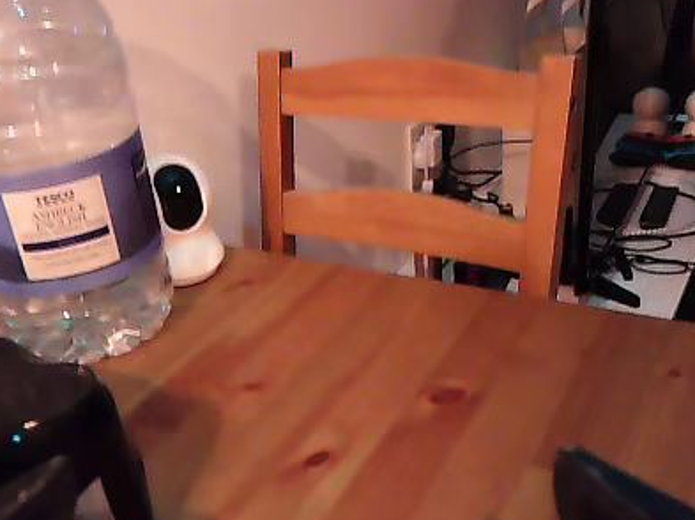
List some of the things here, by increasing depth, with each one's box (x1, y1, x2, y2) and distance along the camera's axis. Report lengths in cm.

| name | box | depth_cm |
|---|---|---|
| white security camera | [149, 156, 225, 287] | 73.2 |
| wooden chair | [258, 51, 582, 297] | 75.4 |

